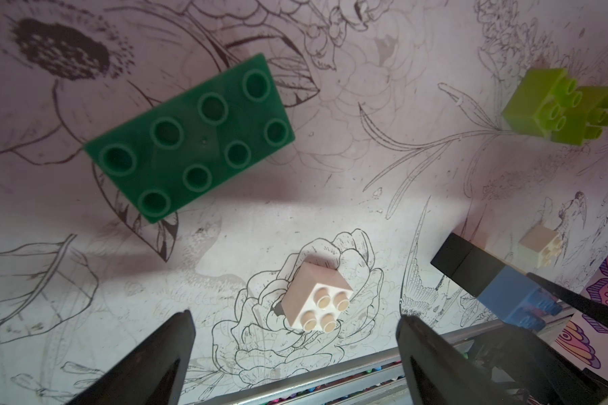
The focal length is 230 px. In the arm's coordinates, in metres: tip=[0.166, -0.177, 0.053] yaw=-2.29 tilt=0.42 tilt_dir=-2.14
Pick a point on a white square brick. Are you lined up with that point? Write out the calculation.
White square brick: pixel (314, 298)
Going straight down, the gripper lands at: (267, 261)
Error right in the picture ~ 0.022 m
Error up in the picture ~ -0.017 m
Picture right, in the arm's axes = (cos(yaw), sin(yaw)) = (cos(-2.29), sin(-2.29)) = (-0.659, -0.752)
Picture up, in the arm's axes = (-sin(yaw), cos(yaw)) = (0.752, -0.659)
Move = error right * picture right + error up * picture up = 0.022 * (-0.659, -0.752) + (-0.017) * (0.752, -0.659) = (-0.027, -0.005) m
New position = tip + move = (0.166, -0.177) + (-0.027, -0.005) = (0.139, -0.182) m
Length of the move = sqrt((-0.027)**2 + (-0.005)**2) = 0.027 m
Lined up (within 0.02 m)? 0.027 >= 0.02, so no
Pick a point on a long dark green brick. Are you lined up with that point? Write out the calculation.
Long dark green brick: pixel (190, 138)
Going straight down, the gripper lands at: (267, 261)
Error right in the picture ~ -0.029 m
Error up in the picture ~ 0.071 m
Picture right, in the arm's axes = (cos(yaw), sin(yaw)) = (cos(-2.29), sin(-2.29)) = (-0.659, -0.752)
Picture up, in the arm's axes = (-sin(yaw), cos(yaw)) = (0.752, -0.659)
Move = error right * picture right + error up * picture up = -0.029 * (-0.659, -0.752) + 0.071 * (0.752, -0.659) = (0.073, -0.025) m
New position = tip + move = (0.166, -0.177) + (0.073, -0.025) = (0.239, -0.202) m
Length of the move = sqrt(0.073**2 + (-0.025)**2) = 0.077 m
Lined up (within 0.02 m)? 0.077 >= 0.02, so no
